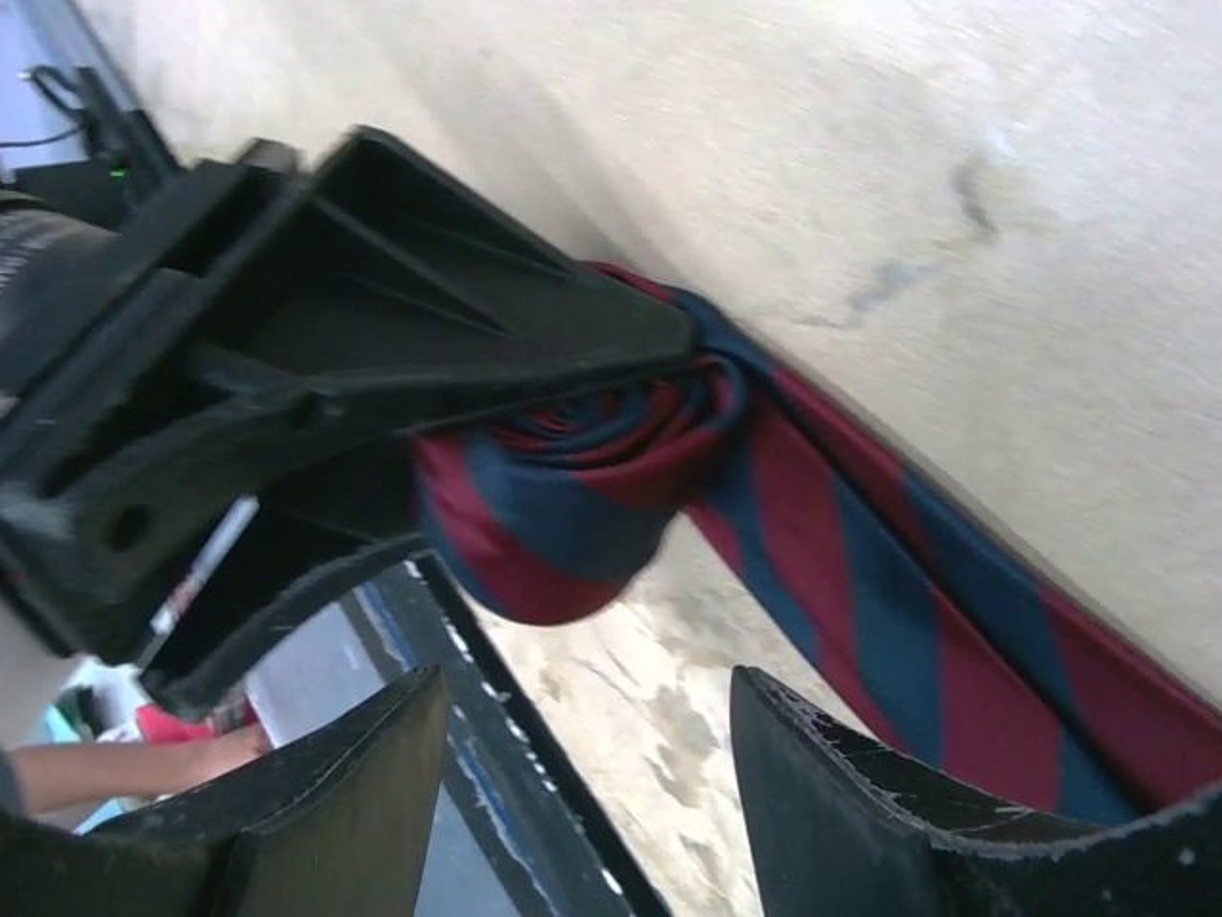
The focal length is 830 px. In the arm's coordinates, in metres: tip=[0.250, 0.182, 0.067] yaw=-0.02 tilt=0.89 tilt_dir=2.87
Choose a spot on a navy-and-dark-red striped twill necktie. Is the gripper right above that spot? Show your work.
Navy-and-dark-red striped twill necktie: pixel (982, 673)
Going straight down, the gripper lands at: (794, 542)
Offset right in the picture ≈ 0.045 m
Offset up in the picture ≈ -0.006 m
Picture right, in the arm's axes = (cos(yaw), sin(yaw)) = (cos(-0.02), sin(-0.02)) = (1.000, -0.020)
Picture up, in the arm's axes = (-sin(yaw), cos(yaw)) = (0.020, 1.000)
Move = offset right · picture right + offset up · picture up = 0.045 · (1.000, -0.020) + (-0.006) · (0.020, 1.000) = (0.045, -0.007) m
Target = tip + move = (0.250, 0.182) + (0.045, -0.007) = (0.295, 0.175) m
Distance to move = √(0.045² + (-0.007)²) = 0.046 m
Lined up (within 0.02 m)? 0.046 ≥ 0.02, so no
